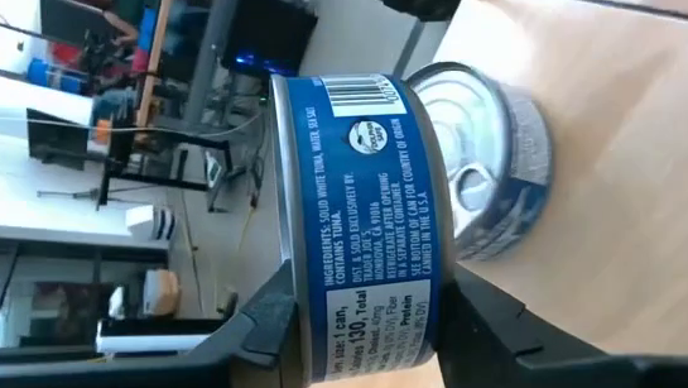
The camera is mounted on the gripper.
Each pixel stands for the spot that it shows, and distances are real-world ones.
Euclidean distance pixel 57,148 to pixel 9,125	63.9 inches
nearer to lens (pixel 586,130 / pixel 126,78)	pixel 586,130
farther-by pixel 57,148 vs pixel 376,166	105.8 inches
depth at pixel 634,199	5.5 inches
